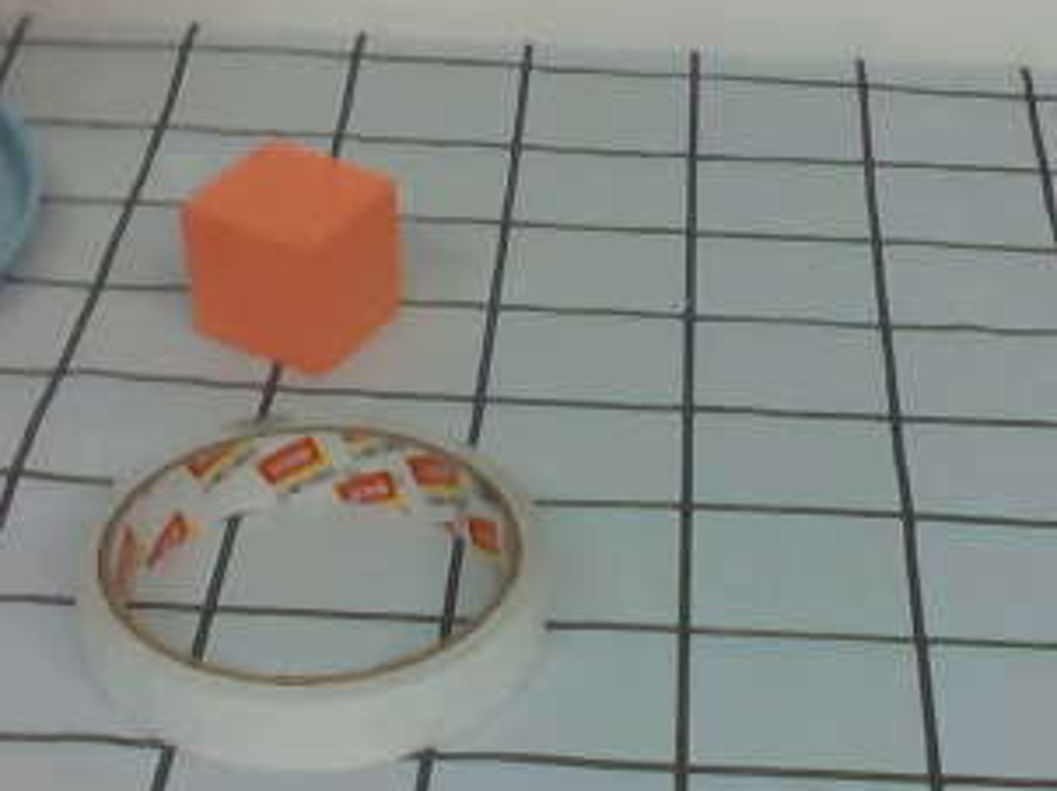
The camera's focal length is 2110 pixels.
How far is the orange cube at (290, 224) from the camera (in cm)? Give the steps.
Real size: about 5.3 cm
Edges: (290, 145), (290, 365)
Apparent size = 365 - 145 = 220 px
Depth = focal length * real size / apparent size = 2110 * 5.3 / 220 = 50.8 cm
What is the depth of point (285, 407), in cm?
49.4
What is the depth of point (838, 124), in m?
0.612
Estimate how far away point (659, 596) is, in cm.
44.9
